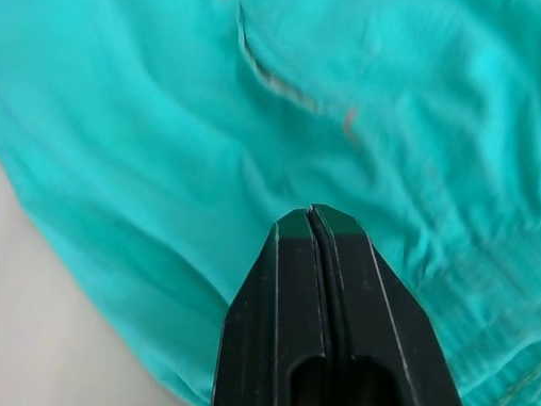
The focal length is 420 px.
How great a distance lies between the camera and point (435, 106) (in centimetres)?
14.9

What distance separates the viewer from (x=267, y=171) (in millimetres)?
147

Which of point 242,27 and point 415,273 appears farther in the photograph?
point 242,27

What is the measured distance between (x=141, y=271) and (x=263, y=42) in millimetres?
98

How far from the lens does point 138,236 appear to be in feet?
0.482

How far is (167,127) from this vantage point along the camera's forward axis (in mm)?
160

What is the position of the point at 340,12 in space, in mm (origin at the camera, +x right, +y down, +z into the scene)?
(29, -80, 170)

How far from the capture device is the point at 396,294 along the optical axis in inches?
2.49

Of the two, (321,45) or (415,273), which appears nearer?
(415,273)

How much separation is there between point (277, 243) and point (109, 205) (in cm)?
9.9

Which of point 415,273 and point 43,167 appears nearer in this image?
point 415,273

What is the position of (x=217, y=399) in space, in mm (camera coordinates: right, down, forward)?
(-7, 25, 54)

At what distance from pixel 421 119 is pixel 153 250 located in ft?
0.343

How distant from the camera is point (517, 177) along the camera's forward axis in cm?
13.3

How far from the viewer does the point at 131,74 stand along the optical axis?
6.51 inches

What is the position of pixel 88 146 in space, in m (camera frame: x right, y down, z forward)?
(-0.070, -0.022, 0.161)

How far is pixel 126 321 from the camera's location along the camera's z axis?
14.1 cm

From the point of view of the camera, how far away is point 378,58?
0.160 m

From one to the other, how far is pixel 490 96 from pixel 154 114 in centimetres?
12.6

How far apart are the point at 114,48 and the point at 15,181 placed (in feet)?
0.212

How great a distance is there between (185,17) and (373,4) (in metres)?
0.078
